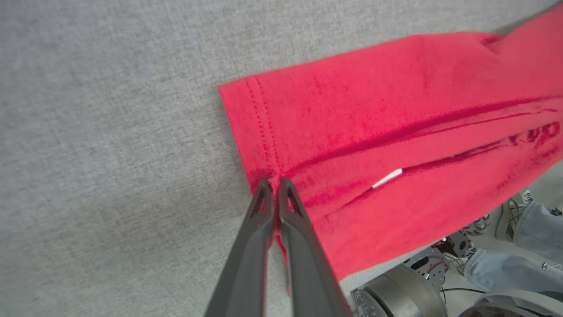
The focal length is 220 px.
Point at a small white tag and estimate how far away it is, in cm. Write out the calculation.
Pixel: (386, 178)
Edges: (371, 187), (402, 169)
Apparent span = √((402 - 371)² + (187 - 169)²) = 36 px
Actual span ≈ 2.3 cm
Depth = focal length · actual span / apparent span = 220 · 2.3 / 36 = 14.1 cm
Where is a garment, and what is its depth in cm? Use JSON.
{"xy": [374, 123], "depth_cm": 12.3}
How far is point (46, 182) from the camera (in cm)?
8.7
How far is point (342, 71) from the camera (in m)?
0.11
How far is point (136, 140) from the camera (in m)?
0.09
